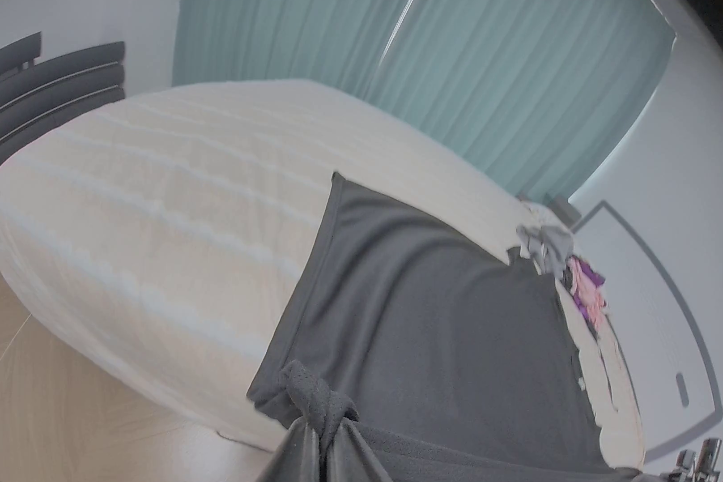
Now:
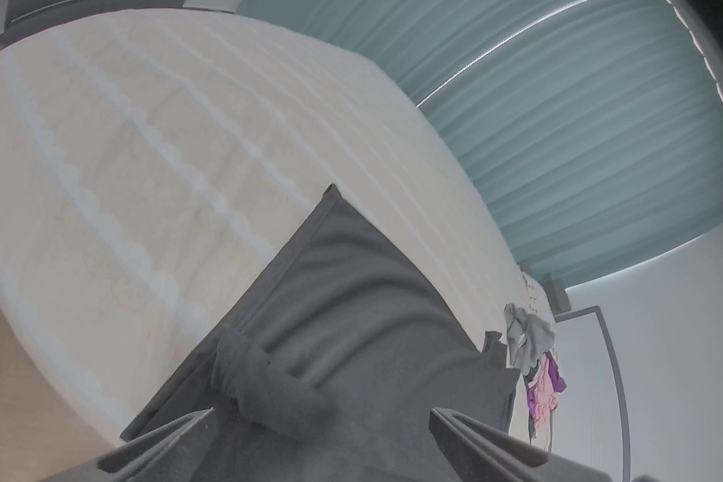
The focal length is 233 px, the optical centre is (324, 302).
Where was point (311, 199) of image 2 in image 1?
[325, 185]
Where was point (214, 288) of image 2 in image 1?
[292, 246]
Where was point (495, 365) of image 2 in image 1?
[527, 273]
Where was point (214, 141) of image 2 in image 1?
[243, 167]
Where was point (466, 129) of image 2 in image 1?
[414, 100]
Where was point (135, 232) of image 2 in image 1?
[222, 226]
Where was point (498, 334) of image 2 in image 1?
[518, 249]
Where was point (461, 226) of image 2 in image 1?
[446, 177]
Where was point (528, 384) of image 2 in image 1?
[569, 290]
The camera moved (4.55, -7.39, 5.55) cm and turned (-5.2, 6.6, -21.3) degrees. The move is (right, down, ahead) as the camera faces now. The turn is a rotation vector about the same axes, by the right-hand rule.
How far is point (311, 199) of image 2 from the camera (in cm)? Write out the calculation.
Same point in image 1: (325, 185)
Lens distortion: too large to triangulate
Estimated depth ≈ 23.1 cm
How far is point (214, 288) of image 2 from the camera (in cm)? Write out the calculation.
Same point in image 1: (292, 246)
Lens distortion: small
Without the rotation = (292, 246) rotated by (5.2, -6.6, 21.3) degrees = (291, 209)
Shift in y = 209 − 288 = -79 px
Pixels from centre = 209 − 302 = -93 px
Depth = (focal length × move down − pixels from centre × move ahead) ÷ shift = (233 × (-7.39) − (-93) × 5.55) ÷ (-79) = (-1721.87 − (-516.15)) ÷ (-79) = -1205.72 ÷ (-79) = 15.3 cm
